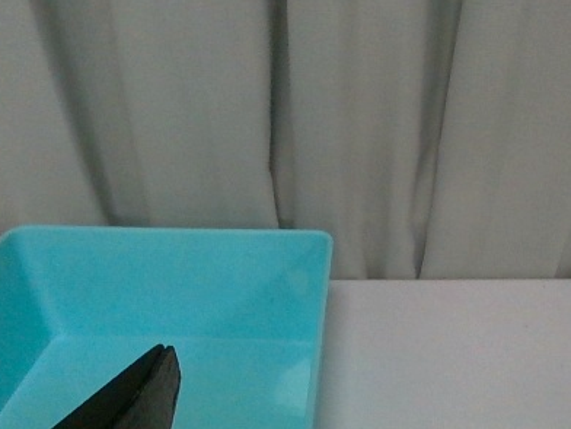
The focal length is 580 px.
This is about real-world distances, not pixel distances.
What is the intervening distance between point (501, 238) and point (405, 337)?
0.124 metres

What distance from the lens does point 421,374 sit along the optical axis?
0.431m

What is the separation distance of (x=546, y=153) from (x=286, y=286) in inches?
9.02

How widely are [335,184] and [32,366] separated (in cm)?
27.4

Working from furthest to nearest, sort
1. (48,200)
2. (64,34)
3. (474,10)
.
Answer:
(48,200)
(64,34)
(474,10)

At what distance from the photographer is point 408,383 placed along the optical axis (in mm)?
425

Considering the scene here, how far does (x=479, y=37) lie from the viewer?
1.288 feet

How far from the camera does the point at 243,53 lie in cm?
41.9

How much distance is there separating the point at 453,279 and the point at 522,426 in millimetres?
165

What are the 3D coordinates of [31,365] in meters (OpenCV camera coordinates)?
(-0.193, 0.116, 0.464)

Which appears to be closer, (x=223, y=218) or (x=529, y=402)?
(x=529, y=402)

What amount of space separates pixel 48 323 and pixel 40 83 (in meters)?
0.187

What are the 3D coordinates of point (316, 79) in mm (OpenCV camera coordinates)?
(23, -97, 424)

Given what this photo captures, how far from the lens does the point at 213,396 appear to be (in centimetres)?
42.5

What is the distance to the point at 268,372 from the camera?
440 mm

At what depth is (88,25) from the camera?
44.3 cm

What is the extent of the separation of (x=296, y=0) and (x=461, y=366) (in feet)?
0.963

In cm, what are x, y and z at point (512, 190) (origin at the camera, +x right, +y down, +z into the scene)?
(18.6, -2.0, 46.3)

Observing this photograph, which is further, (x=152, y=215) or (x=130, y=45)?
(x=152, y=215)

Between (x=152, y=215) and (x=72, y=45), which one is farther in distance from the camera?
(x=152, y=215)

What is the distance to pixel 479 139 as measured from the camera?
437 millimetres

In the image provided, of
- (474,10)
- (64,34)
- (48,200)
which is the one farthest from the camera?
(48,200)

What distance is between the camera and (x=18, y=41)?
0.428 metres
